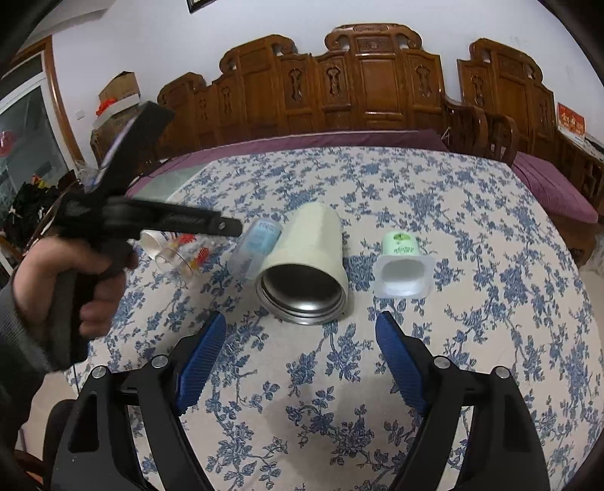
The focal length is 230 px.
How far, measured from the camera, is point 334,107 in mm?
1075

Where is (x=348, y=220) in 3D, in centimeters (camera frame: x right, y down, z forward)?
(7.7, -5.4, 36.4)

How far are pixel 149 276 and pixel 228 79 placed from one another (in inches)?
56.15

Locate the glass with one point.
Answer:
[185,253]

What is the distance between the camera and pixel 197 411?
0.616 feet

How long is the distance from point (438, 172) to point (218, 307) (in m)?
0.519

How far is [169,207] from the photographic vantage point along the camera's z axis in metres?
0.138

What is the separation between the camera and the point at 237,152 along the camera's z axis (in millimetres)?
1166

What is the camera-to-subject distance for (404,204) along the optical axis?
1.222ft

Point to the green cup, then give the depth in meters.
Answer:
(402, 264), 0.223 meters

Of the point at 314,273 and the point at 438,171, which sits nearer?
the point at 314,273

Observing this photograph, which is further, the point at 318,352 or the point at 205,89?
the point at 205,89

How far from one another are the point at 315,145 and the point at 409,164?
2.003ft

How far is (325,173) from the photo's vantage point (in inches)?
19.84

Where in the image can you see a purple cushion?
[547,189]

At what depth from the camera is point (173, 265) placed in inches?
11.40

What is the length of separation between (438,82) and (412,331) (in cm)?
127.4

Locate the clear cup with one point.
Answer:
(257, 246)

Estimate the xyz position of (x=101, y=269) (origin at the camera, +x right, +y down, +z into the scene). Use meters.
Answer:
(-0.145, 0.011, 0.123)

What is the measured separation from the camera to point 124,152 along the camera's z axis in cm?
11.5

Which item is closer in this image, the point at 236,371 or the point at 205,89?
the point at 236,371
